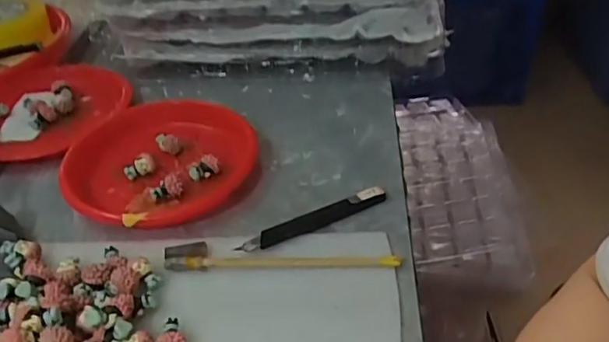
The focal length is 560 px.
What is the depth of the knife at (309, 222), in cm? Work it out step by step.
Edge pixels: (236, 250), (384, 191)
Actual size parallel to the image plane ≈ 13.4 cm
Size in pixels = √((384 − 236)² + (250 − 191)²) = 159 px
Distance from the camera = focal length × actual size ÷ size in pixels = 560 × 13.4 ÷ 159 = 47.2 cm
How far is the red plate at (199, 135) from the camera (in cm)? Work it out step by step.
Edge pixels: (58, 181), (258, 147)
Actual size parallel to the image plane ≈ 19.0 cm
Size in pixels = √((258 − 58)² + (181 − 147)²) = 203 px
Distance from the camera = focal length × actual size ÷ size in pixels = 560 × 19.0 ÷ 203 = 52.4 cm
